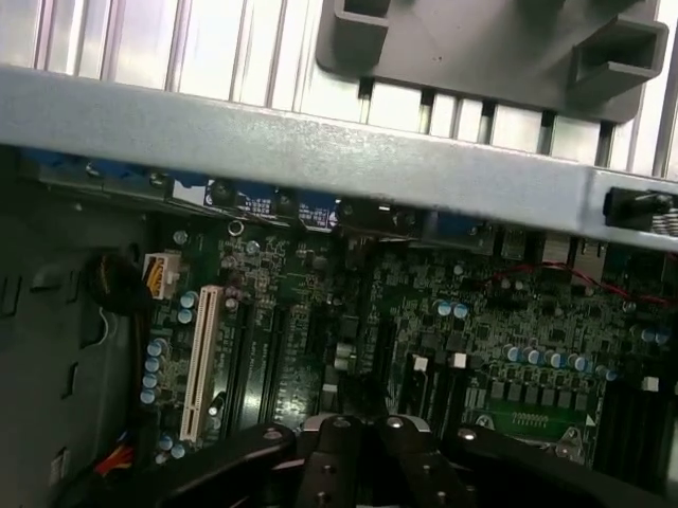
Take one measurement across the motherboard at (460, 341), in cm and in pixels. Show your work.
Real size ≈ 30.4 cm
Endpoints: (151, 341), (669, 342)
Apparent size = √((669 − 151)² + (342 − 341)²) = 518 px
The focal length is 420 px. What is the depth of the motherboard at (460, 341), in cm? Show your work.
Depth = focal length × real size ÷ apparent size = 420 × 30.4 ÷ 518 = 24.6 cm
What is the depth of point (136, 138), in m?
0.09
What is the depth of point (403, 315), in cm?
24.5
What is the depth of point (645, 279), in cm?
25.0
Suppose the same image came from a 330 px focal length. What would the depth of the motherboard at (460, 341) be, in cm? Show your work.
Depth = focal length × real size ÷ apparent size = 330 × 30.4 ÷ 518 = 19.4 cm
